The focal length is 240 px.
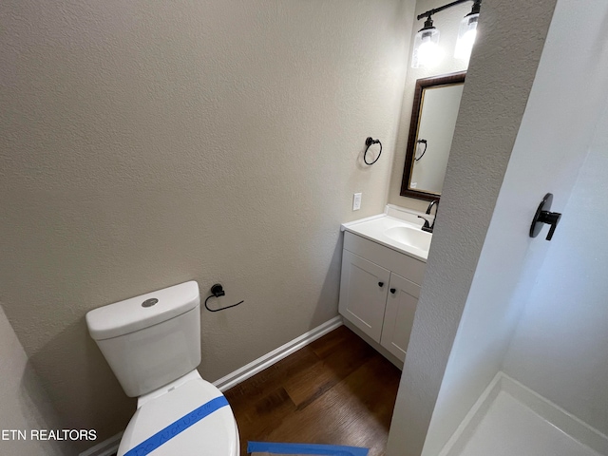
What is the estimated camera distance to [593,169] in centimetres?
101

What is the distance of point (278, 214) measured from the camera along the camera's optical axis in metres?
1.30

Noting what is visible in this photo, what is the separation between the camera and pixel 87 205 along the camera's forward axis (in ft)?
2.72

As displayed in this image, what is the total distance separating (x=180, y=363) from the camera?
1.04 meters

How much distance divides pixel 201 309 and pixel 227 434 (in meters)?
0.53

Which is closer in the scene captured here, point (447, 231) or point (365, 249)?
point (447, 231)

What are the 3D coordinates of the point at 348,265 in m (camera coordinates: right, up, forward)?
(0.31, -0.26, 1.66)

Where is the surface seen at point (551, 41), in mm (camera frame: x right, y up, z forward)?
(458, 345, 444)

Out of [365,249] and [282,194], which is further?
[365,249]

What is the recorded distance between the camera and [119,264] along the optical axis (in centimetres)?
93

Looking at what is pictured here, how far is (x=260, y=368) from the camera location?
60.2 inches

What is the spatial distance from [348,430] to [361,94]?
183 centimetres

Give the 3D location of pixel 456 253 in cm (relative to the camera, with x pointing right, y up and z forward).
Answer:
(38, -6, 60)

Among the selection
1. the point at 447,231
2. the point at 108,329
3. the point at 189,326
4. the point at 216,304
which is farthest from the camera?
the point at 216,304

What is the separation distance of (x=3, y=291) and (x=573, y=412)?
2450 millimetres

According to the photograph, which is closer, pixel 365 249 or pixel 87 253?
pixel 87 253

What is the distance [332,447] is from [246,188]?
131 cm

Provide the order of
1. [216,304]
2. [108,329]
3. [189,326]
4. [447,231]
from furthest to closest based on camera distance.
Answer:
[216,304] → [189,326] → [108,329] → [447,231]

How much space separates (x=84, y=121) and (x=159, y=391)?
1057 millimetres

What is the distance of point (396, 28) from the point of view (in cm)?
143

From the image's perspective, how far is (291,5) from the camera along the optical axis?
1.04 meters

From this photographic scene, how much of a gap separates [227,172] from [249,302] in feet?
2.37

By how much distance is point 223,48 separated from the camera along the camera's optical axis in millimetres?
943
